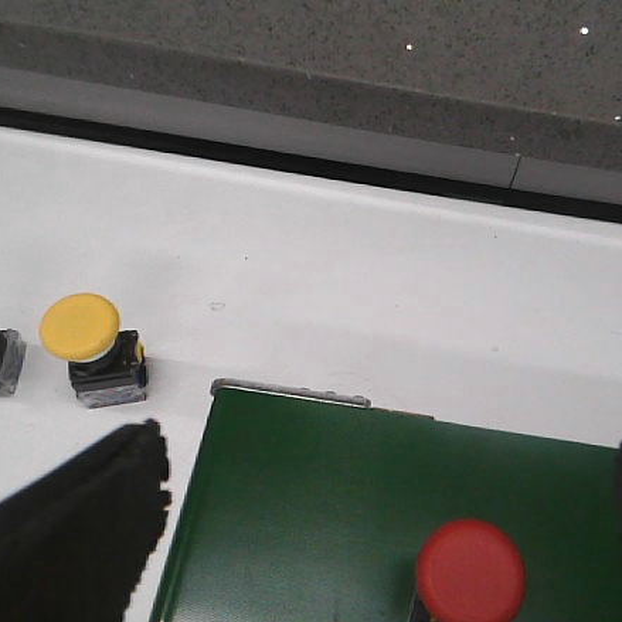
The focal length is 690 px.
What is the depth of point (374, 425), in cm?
34.2
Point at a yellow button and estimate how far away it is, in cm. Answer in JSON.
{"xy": [78, 329], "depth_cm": 35.0}
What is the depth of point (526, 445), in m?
0.343
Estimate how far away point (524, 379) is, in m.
0.437
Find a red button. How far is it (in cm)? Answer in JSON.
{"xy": [469, 563], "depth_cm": 24.9}
